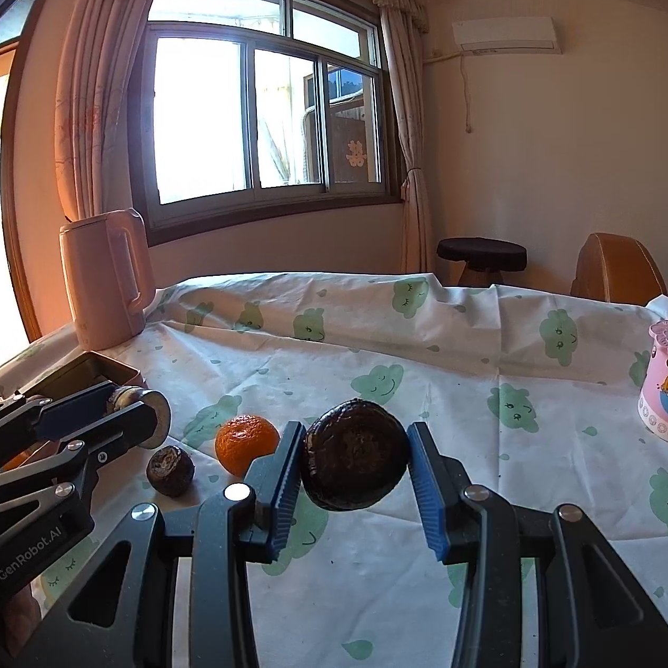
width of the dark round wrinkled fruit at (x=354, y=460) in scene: 41 mm
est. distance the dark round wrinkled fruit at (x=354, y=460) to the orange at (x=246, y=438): 118 mm
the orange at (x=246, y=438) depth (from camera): 195 mm
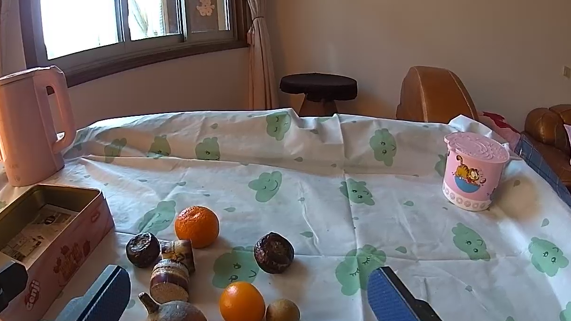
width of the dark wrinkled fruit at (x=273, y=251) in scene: 36 mm
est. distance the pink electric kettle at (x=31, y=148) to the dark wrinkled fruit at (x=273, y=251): 486 mm
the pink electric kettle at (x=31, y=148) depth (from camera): 432 mm
